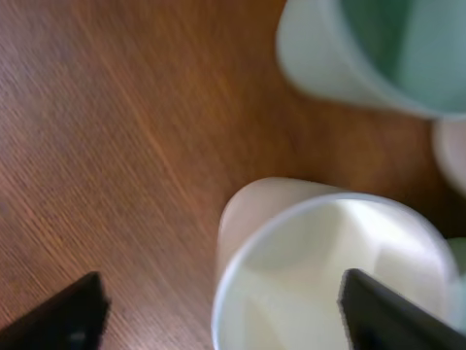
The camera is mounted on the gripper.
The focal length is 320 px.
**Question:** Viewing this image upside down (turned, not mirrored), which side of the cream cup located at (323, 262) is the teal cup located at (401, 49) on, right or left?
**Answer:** left

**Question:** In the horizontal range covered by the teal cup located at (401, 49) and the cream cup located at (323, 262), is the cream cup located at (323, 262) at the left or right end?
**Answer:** left

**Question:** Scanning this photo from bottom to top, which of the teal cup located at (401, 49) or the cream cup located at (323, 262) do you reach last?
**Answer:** the teal cup

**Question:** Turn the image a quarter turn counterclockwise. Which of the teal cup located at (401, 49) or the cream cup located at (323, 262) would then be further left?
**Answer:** the teal cup

